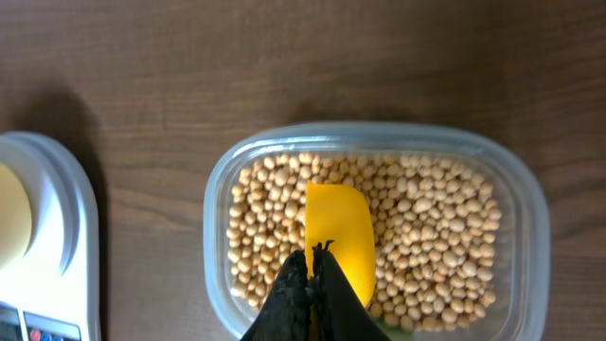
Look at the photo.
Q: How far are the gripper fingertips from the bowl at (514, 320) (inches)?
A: 4.2in
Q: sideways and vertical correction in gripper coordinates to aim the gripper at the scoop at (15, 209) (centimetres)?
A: 22.2cm left, 5.6cm down
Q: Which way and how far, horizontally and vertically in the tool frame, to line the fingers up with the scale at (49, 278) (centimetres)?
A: 21.1cm left, 11.9cm down
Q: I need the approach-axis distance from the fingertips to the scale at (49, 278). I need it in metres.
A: 0.121m
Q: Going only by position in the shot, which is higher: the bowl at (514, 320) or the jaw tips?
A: the jaw tips
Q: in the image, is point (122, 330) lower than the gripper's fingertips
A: yes
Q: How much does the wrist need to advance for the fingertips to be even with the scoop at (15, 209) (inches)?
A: 5.1in
